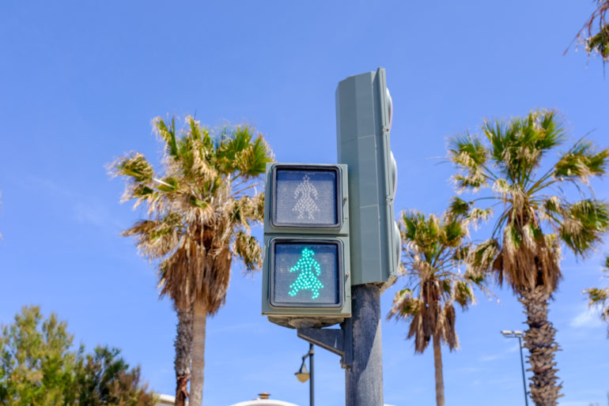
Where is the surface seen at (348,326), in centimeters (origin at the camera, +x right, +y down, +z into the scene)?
(23, 66, 349)

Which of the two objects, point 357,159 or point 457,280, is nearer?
point 357,159

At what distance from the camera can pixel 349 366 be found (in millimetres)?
3381

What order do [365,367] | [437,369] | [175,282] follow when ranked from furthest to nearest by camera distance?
1. [437,369]
2. [175,282]
3. [365,367]

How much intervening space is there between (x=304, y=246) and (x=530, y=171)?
16.5 meters

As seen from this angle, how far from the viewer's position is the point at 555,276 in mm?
18031

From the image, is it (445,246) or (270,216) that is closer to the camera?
(270,216)

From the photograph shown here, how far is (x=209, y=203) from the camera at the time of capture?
1800 cm

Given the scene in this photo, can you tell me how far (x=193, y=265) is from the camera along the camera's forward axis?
17.4 m

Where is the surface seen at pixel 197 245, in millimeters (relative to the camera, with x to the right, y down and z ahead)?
(-2866, 1132, 17578)

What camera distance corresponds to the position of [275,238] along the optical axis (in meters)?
3.50

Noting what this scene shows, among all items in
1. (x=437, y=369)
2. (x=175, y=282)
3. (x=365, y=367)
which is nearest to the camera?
(x=365, y=367)

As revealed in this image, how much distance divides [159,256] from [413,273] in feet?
36.1

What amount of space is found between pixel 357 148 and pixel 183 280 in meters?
14.3

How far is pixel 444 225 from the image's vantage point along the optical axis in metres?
24.7

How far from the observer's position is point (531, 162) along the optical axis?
18453 millimetres

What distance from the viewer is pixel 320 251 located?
11.5 ft

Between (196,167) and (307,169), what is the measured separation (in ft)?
47.3

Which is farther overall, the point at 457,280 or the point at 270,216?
the point at 457,280

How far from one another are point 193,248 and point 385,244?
47.7 ft

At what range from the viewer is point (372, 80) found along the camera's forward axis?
3.82 meters

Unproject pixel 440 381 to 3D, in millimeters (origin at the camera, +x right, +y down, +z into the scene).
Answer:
(5079, 6670, 24469)

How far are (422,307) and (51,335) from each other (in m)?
13.4
